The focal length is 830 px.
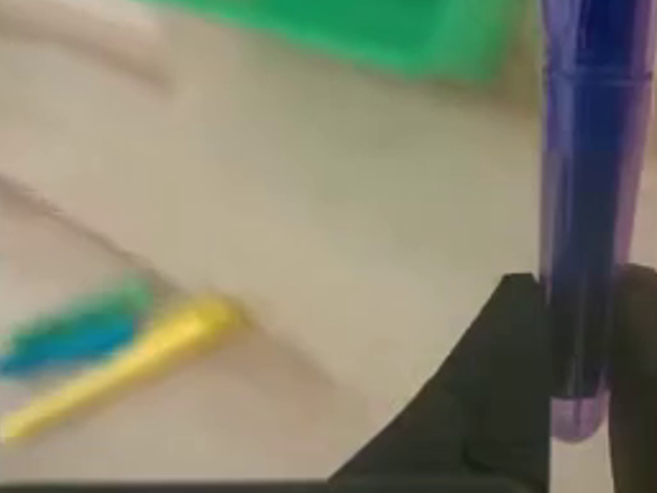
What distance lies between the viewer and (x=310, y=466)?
0.317 metres

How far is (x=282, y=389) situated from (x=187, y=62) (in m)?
0.157

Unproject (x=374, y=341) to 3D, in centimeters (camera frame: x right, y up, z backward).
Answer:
(1.8, -3.4, -30.8)

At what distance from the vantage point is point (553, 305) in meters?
0.095

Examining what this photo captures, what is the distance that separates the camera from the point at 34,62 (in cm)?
45.3

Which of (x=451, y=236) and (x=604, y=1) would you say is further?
(x=451, y=236)

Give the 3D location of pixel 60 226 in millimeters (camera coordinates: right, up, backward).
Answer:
(-123, 11, -420)

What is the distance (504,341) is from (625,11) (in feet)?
0.121

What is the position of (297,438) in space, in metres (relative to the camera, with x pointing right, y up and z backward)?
(-0.009, -0.070, -0.322)

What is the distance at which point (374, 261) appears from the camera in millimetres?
312

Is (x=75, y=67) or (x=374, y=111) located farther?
(x=75, y=67)

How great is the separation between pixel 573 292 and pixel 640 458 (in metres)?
0.028

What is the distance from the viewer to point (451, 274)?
0.292 meters

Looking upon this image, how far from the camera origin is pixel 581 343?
92mm

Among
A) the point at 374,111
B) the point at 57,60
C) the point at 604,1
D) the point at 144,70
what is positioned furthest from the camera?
the point at 57,60

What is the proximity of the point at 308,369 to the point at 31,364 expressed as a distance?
5.80 inches

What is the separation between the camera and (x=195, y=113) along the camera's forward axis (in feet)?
1.243

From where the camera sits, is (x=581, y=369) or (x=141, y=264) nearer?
(x=581, y=369)

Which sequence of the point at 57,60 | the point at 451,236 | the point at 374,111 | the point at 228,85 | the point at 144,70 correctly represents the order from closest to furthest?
the point at 451,236 → the point at 374,111 → the point at 228,85 → the point at 144,70 → the point at 57,60

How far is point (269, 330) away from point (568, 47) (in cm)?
26.1

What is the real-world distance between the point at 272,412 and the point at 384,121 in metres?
0.119

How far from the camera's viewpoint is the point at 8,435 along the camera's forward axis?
0.409m

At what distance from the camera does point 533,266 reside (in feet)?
0.901
